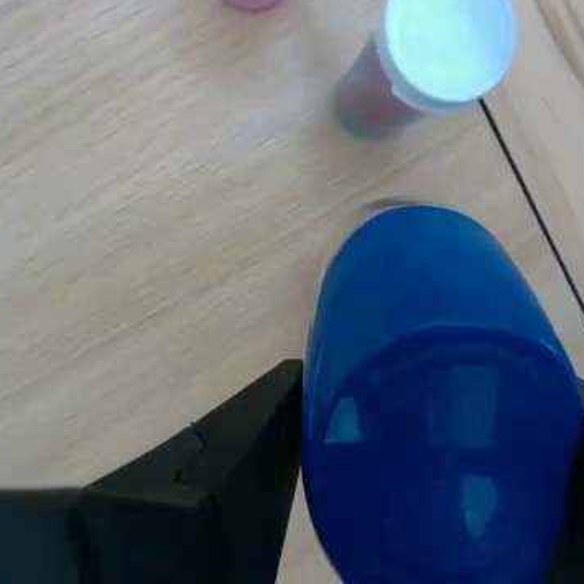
In its own frame, the gripper should go toward the white-capped reddish bottle near x=433, y=50 by 3 millimeters to the right and 63 millimeters up.
From the end effector fingertips to the blue medicine bottle near x=438, y=379 it is 39 millimeters.
Seen from the camera, the white-capped reddish bottle near x=433, y=50 lies at a depth of 99 millimeters.
